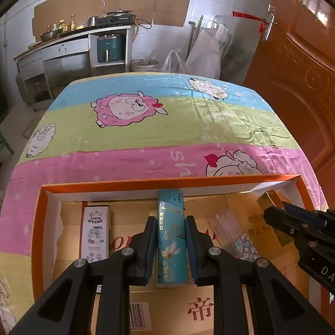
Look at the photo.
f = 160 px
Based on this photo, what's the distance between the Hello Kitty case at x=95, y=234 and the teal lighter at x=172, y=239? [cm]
6 centimetres.

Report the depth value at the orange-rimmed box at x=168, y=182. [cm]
13 centimetres.

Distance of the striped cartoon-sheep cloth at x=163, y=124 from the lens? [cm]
23 centimetres.

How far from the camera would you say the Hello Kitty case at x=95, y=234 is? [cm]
11 centimetres.

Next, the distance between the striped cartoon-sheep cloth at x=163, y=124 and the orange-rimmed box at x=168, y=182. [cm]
12 centimetres.

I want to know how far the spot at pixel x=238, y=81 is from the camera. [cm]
110 centimetres.

